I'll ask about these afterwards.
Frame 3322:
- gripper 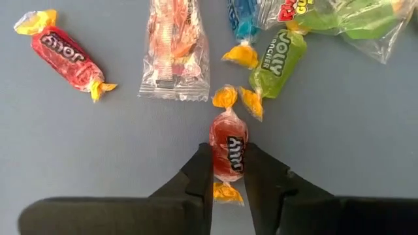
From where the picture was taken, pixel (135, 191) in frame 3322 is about 111 mm away.
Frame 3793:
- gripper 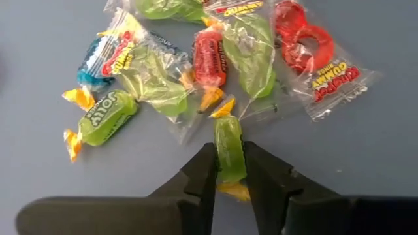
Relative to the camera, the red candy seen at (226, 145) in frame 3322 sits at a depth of 101 mm.
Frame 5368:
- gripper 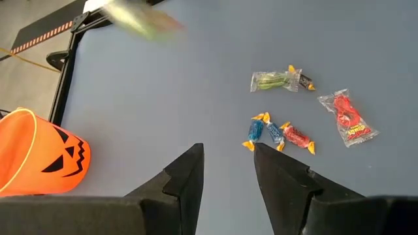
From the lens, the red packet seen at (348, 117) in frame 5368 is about 273 mm away.
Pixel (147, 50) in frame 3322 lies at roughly 107 mm from the camera.
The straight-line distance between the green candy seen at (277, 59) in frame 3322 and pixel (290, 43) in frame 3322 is 10 mm.
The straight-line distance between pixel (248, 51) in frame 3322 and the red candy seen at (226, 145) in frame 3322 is 46 mm.
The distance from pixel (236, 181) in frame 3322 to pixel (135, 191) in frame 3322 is 53 mm.
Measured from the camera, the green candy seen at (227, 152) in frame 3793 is 98 mm away.
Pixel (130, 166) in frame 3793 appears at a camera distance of 109 mm.
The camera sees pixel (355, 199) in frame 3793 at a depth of 36 mm.
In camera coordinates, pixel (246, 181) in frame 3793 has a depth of 101 mm.
